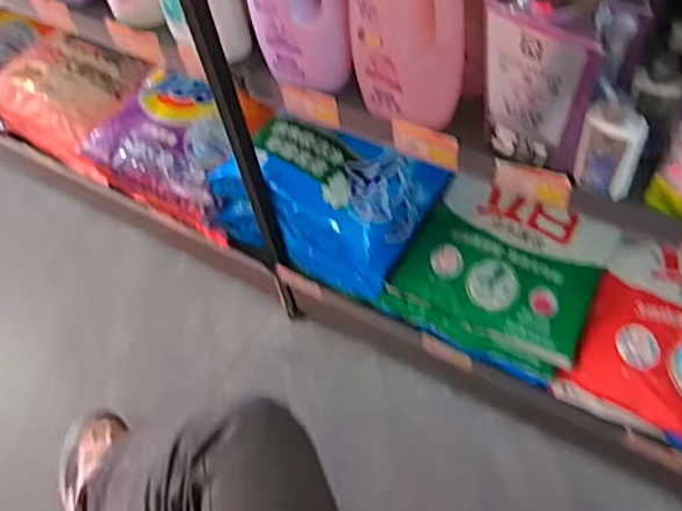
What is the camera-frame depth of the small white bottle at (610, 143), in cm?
57.3
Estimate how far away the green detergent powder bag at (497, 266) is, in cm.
89.0
